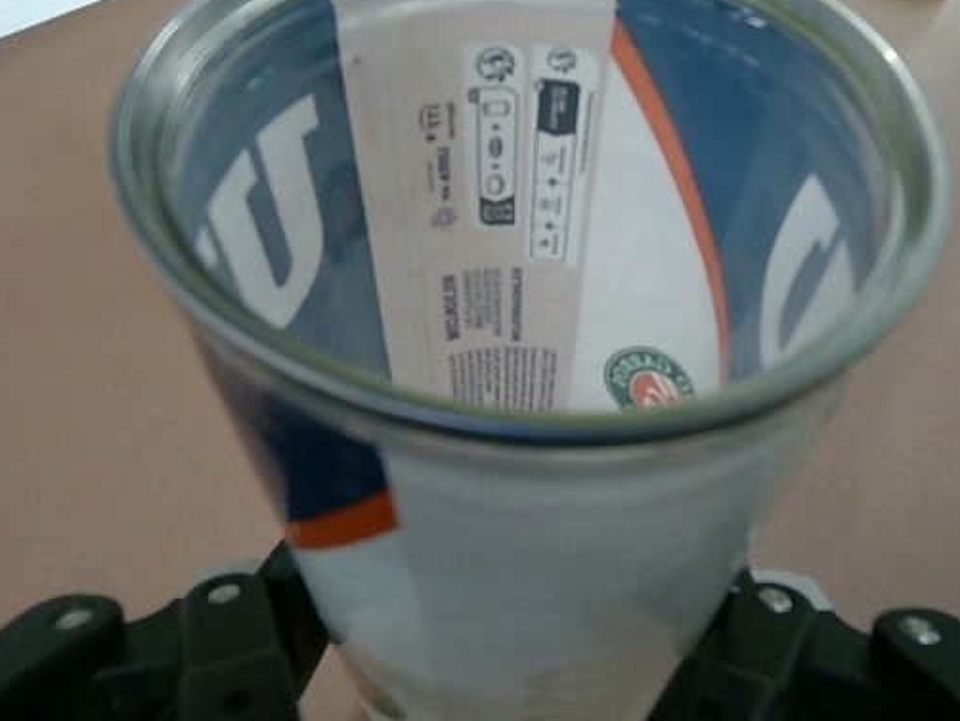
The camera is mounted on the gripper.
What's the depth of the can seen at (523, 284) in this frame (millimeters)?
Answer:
148 mm.
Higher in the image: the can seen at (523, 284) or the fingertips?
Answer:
The can seen at (523, 284).
